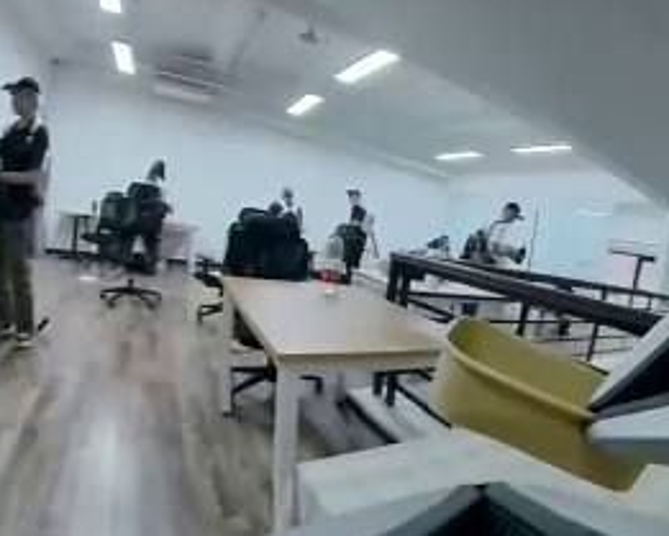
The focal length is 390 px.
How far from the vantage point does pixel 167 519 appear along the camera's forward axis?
4.355 feet

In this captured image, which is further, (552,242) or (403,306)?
(552,242)

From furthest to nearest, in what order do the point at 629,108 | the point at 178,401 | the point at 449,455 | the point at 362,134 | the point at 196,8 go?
1. the point at 362,134
2. the point at 196,8
3. the point at 629,108
4. the point at 178,401
5. the point at 449,455

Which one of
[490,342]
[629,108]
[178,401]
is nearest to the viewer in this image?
[490,342]

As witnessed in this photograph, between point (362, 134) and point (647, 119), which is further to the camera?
point (362, 134)

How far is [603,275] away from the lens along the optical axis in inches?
180.43

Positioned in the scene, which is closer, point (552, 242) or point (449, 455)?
point (449, 455)

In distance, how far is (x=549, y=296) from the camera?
123.6cm

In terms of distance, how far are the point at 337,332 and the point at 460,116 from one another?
5.172 meters

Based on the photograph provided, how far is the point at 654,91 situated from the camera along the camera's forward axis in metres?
2.654

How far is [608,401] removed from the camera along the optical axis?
0.165 meters

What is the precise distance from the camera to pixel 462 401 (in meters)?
0.204

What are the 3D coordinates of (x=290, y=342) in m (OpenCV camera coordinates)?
(-0.132, 0.216, 1.168)

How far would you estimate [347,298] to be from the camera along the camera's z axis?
1.989 meters

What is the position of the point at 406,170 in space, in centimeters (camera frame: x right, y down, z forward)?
(111.8, -161.6, 625.7)

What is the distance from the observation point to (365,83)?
578.8 centimetres

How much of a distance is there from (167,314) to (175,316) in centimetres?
12.3

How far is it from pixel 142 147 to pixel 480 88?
5.566m

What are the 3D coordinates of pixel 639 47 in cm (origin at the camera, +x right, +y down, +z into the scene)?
(246.8, -204.4, 242.4)

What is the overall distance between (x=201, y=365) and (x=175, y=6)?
13.978 feet

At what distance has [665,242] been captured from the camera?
4.026 m

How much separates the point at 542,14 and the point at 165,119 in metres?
5.688

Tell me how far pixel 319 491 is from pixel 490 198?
232.17 inches
